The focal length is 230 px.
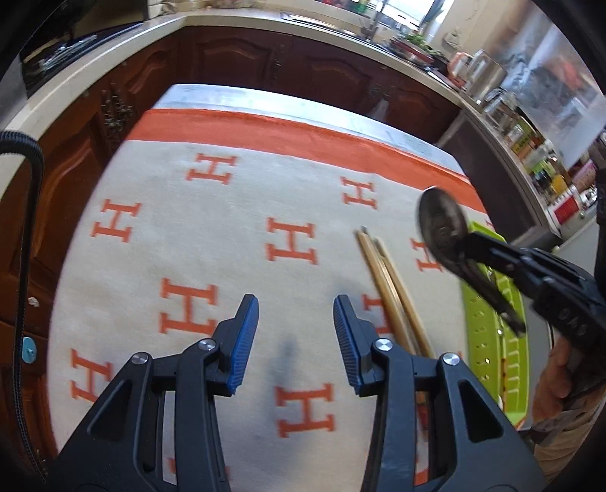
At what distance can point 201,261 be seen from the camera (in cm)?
18.2

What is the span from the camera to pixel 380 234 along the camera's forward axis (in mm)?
254

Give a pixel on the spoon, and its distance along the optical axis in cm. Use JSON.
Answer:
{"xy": [441, 227], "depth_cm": 13.0}

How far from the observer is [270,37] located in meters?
0.52

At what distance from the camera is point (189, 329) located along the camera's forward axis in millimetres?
152

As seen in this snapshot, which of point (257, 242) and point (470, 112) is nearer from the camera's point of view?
point (257, 242)

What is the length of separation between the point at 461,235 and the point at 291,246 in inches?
5.66

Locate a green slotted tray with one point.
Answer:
(489,341)

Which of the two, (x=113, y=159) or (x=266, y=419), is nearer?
(x=266, y=419)

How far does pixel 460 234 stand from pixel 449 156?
1.615 ft

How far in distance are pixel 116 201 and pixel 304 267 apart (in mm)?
202

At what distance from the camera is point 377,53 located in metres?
0.57

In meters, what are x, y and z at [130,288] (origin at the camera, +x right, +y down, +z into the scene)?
(-0.135, 0.041, 0.151)

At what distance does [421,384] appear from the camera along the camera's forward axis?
0.200ft

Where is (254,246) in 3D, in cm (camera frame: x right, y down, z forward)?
(-3.7, 0.8, 20.3)

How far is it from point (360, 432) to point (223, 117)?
40.0cm

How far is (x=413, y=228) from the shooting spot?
0.908ft

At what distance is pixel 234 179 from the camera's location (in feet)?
0.77

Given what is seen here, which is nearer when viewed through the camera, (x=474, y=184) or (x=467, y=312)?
(x=467, y=312)
